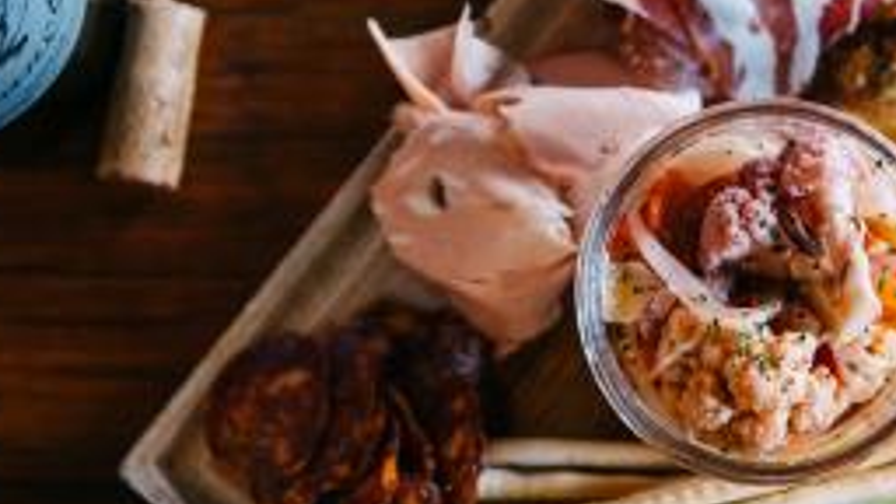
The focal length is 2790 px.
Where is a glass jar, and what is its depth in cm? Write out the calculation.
Location: (855, 418)
Endpoints: (645, 145), (890, 432)
Size in pixels = √((890 − 645)² + (432 − 145)²) = 377 px
Physical size ≈ 7.9 cm
Depth = focal length × physical size ÷ size in pixels = 2790 × 7.9 ÷ 377 = 58.5 cm
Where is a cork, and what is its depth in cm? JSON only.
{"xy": [152, 92], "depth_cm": 65.4}
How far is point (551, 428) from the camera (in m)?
0.664
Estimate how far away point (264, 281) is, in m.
0.671
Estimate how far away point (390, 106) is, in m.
0.675
